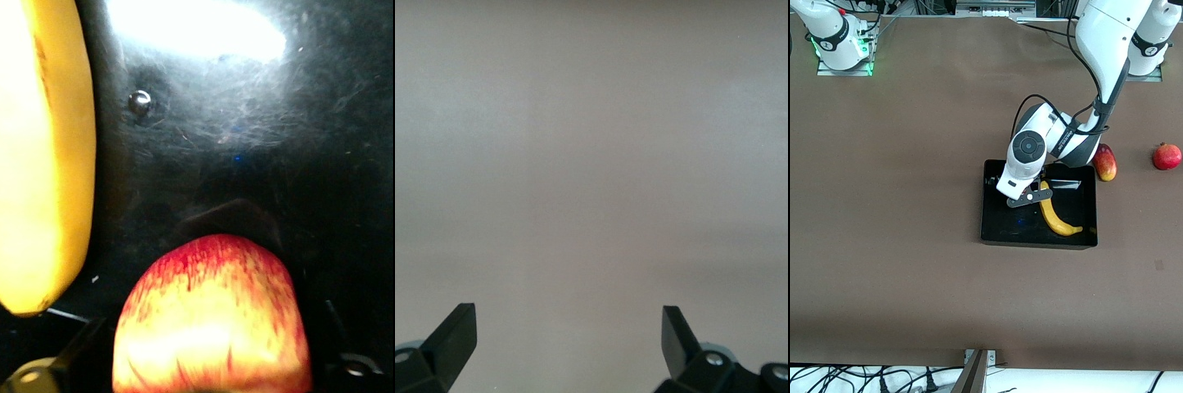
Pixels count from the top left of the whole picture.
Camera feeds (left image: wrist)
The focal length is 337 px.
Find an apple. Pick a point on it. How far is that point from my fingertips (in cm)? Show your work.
Where the fingertips would meet: at (207, 325), depth ≈ 16.4 cm
Apple: at (208, 334), depth ≈ 9.5 cm
Ahead = object depth - fingertip depth = 9.5 - 16.4 = -6.9 cm
Right of the fingertips ≈ 0.5 cm
Down from the fingertips ≈ -2.4 cm
Straight-line distance = √(ahead² + right² + down²) = √((-6.9)² + 0.5² + (-2.4)²) = 7.3 cm
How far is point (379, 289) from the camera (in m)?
0.153
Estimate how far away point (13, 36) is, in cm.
9.8
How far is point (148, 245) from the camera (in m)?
0.152
